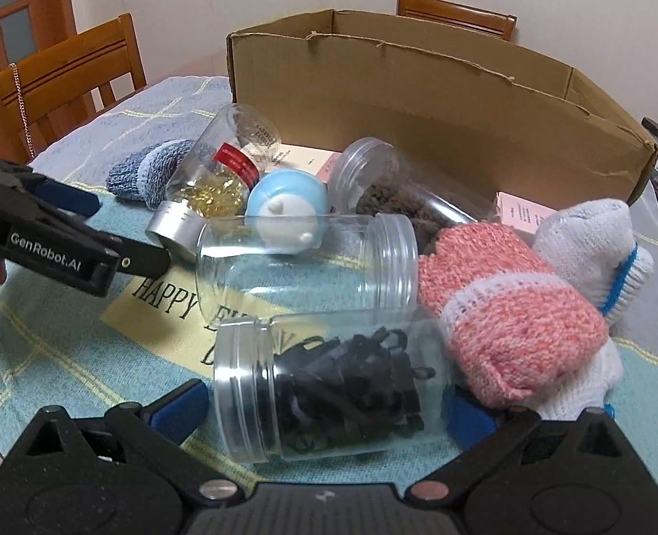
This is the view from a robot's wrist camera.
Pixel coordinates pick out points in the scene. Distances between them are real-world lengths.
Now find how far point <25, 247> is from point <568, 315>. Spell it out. twenty-one centimetres
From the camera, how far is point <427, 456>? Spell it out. thirteen centimetres
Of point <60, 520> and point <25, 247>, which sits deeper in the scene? point <25, 247>
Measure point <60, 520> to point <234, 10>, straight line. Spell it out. one hundred fifty-eight centimetres
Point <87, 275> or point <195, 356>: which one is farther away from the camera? point <195, 356>
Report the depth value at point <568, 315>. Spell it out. eleven centimetres
